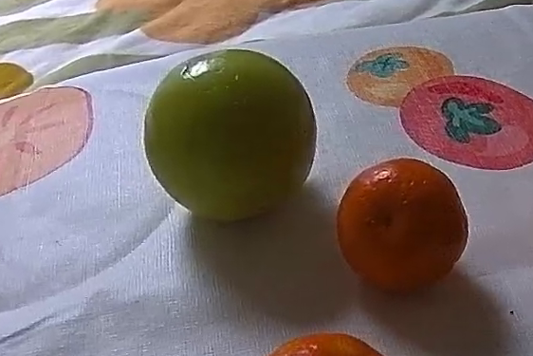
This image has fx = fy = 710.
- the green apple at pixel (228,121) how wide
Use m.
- My estimate is 0.053 m.
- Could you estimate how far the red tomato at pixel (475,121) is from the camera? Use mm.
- I'd estimate 261 mm.
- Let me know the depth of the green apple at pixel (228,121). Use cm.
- The camera is 20.3 cm from the green apple at pixel (228,121).
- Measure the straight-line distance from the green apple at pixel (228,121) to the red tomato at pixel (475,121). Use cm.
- Looks like 10.3 cm.
